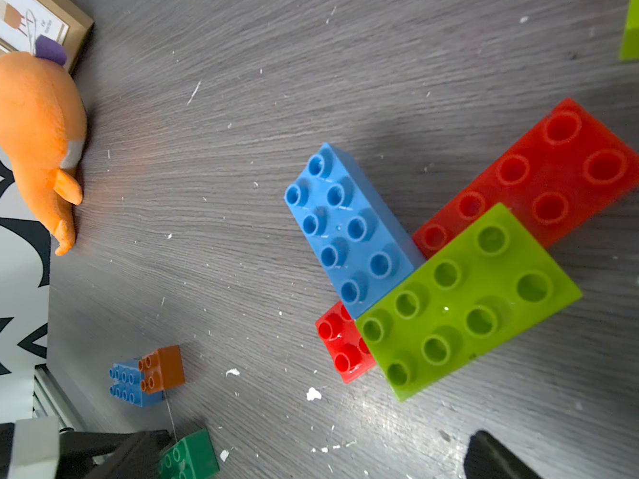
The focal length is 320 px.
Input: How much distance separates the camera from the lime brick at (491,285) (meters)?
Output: around 0.093 m
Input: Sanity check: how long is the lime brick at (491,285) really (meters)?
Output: around 0.060 m
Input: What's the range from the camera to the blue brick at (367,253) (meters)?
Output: around 0.122 m
